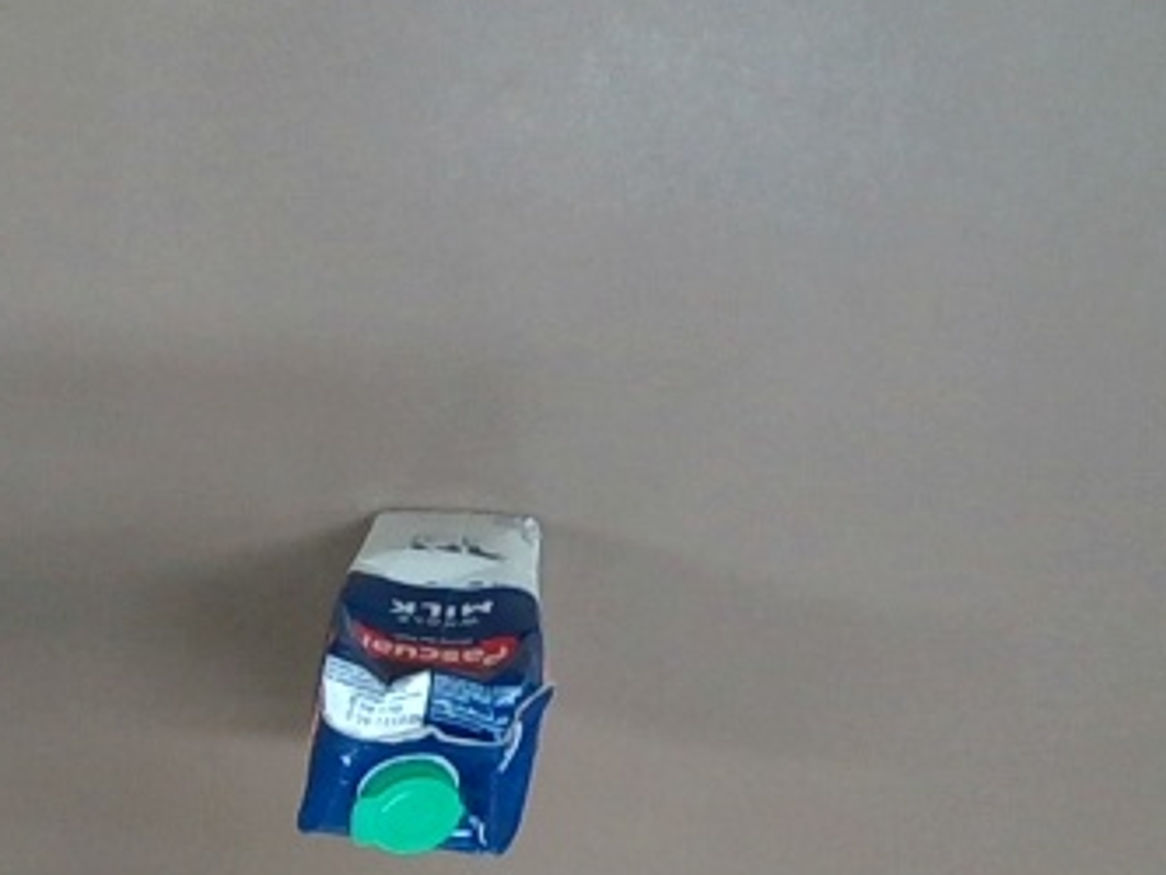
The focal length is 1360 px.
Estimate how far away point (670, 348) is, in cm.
58.8
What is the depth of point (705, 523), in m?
0.606
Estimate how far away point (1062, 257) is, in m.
0.579
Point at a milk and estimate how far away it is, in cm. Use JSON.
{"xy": [435, 684], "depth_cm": 41.5}
